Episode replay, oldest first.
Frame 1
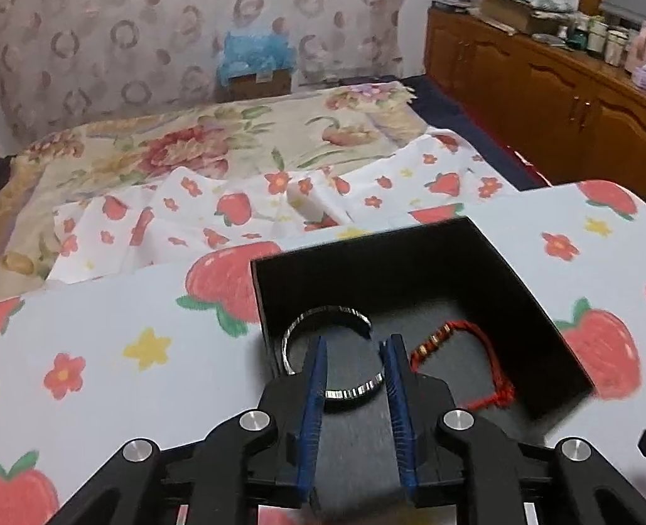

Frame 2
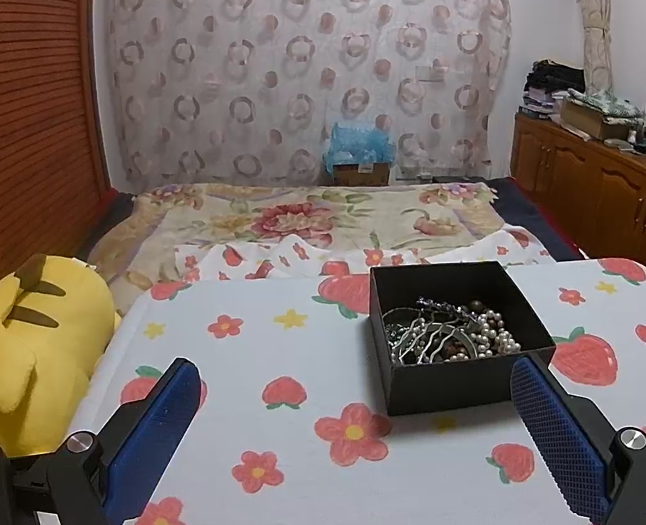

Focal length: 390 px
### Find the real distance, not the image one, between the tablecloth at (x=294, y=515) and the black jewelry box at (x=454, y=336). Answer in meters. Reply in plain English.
Measured point to point, the tablecloth at (x=294, y=515) and the black jewelry box at (x=454, y=336) are 0.20 m apart.

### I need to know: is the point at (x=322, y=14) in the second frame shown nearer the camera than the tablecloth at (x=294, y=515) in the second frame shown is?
Nope.

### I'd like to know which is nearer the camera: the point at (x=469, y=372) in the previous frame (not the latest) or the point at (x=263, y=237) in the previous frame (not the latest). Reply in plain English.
Between the point at (x=469, y=372) in the previous frame (not the latest) and the point at (x=263, y=237) in the previous frame (not the latest), the lens is nearest to the point at (x=469, y=372) in the previous frame (not the latest).

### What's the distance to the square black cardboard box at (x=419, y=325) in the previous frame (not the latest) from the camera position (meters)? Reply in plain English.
Measured from the camera, the square black cardboard box at (x=419, y=325) in the previous frame (not the latest) is 0.23 m away.

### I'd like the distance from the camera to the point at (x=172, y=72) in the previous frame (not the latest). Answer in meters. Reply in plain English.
Measured from the camera, the point at (x=172, y=72) in the previous frame (not the latest) is 1.68 m away.

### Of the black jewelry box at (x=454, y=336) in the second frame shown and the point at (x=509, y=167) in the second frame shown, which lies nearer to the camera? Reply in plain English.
Comparing the black jewelry box at (x=454, y=336) in the second frame shown with the point at (x=509, y=167) in the second frame shown, the nearer to the camera is the black jewelry box at (x=454, y=336) in the second frame shown.

